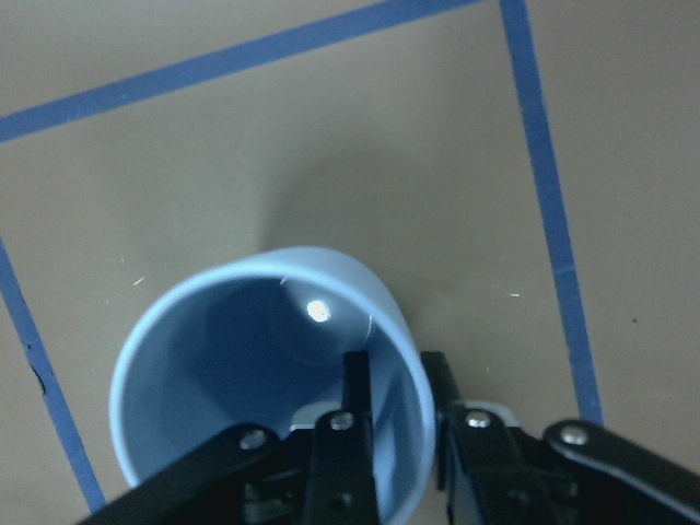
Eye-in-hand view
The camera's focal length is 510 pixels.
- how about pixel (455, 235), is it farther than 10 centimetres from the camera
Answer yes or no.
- Yes
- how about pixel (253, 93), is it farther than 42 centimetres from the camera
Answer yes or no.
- No
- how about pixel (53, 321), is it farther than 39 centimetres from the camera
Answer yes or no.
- No
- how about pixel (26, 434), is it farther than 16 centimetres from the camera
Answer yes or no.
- Yes
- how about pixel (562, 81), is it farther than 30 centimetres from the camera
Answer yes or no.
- No
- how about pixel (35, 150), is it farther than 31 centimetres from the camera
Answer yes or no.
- No
